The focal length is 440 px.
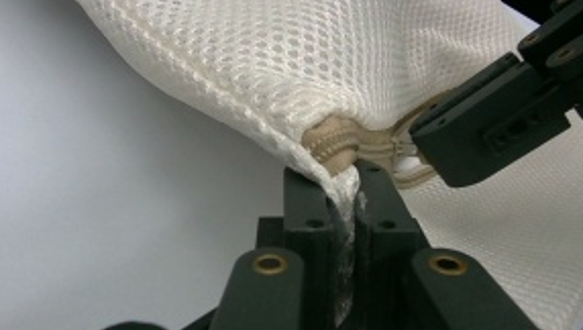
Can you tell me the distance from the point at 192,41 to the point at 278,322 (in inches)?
2.90

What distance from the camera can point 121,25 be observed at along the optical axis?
114 mm

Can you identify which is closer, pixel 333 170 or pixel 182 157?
pixel 333 170

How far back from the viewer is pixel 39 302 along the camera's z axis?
0.122 metres

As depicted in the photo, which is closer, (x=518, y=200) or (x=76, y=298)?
(x=76, y=298)

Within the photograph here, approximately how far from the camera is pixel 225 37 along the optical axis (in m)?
0.109

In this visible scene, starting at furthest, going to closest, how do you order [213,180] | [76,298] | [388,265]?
[213,180] > [76,298] > [388,265]

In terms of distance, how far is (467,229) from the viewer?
0.181 meters

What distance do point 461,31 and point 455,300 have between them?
18.7 cm

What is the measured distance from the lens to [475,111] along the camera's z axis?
110 millimetres

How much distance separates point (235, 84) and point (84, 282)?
0.077 m

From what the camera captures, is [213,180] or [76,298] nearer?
[76,298]

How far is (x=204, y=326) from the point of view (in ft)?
0.216

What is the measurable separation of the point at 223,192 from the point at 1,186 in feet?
0.240

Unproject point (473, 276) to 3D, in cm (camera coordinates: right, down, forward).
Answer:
(2.7, 1.6, 6.5)

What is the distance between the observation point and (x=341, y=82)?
116 mm

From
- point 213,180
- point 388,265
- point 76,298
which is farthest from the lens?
point 213,180

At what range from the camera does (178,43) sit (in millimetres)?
107

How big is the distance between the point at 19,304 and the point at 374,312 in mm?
99

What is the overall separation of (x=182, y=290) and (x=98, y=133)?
7.1 centimetres

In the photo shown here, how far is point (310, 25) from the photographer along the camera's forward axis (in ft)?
0.394

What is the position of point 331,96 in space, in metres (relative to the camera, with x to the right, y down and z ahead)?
(0.009, -0.016, 0.104)

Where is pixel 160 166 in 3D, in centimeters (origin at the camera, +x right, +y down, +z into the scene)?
(-5.0, 0.0, 16.8)
